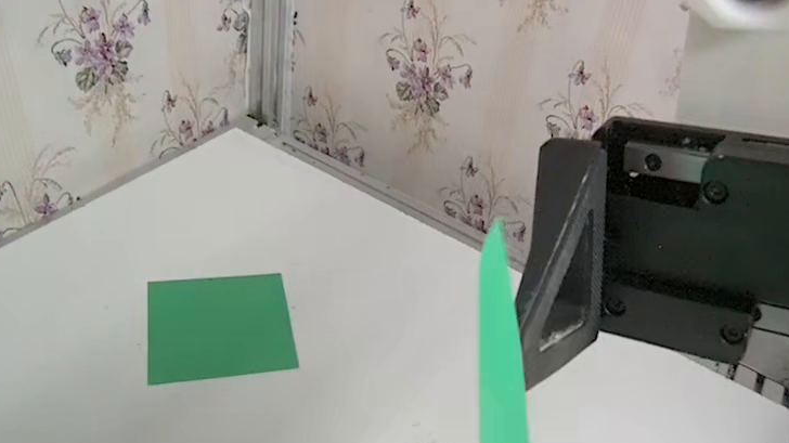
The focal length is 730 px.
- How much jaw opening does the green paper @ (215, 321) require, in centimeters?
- About 11.6 cm
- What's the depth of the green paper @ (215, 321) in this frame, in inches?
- About 25.3 in
